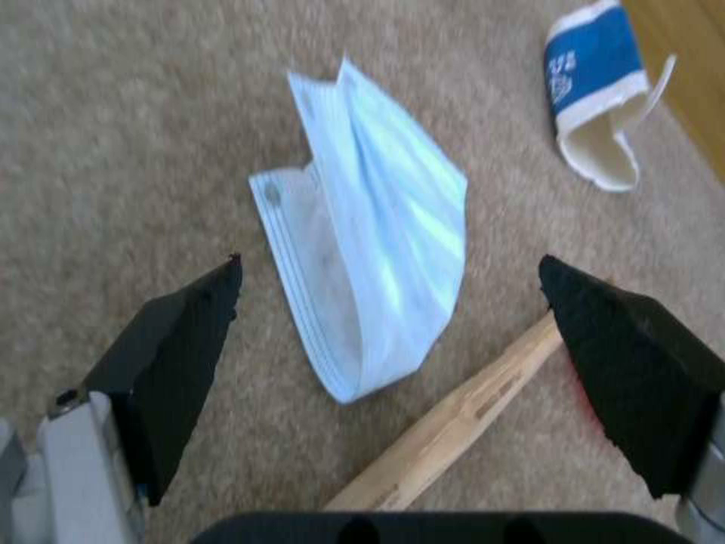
Q: is pixel column 145, row 285 more distant from the lens than pixel column 580, row 323
A: Yes.
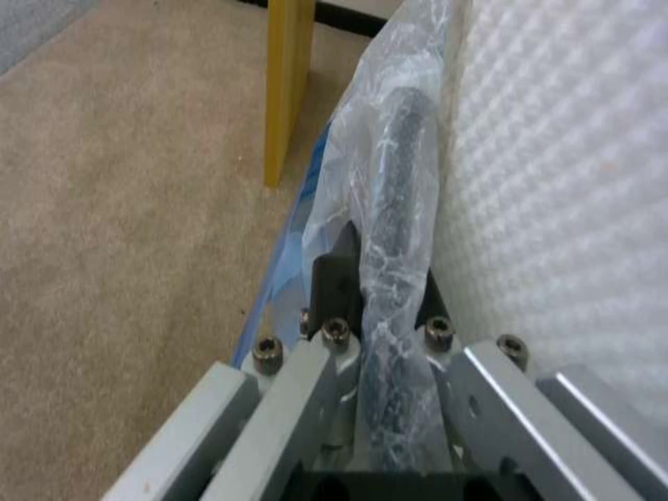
Q: is the slipper seen at column 399, row 174 more distant from the lens than pixel column 223, row 177
A: No.
